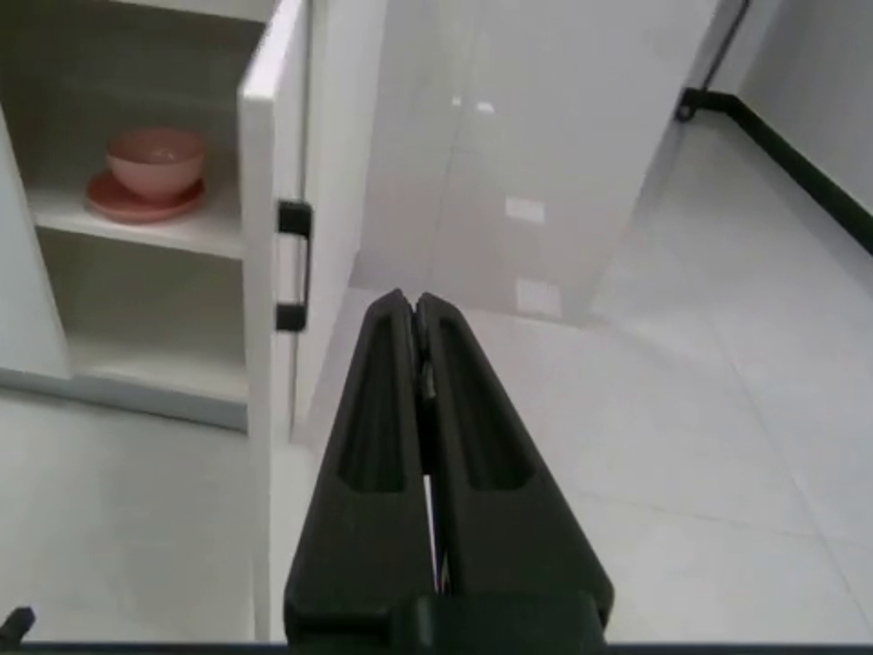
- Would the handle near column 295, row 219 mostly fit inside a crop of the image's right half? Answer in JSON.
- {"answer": "no"}
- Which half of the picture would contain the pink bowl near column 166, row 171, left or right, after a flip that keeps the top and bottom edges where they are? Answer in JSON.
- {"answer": "right"}
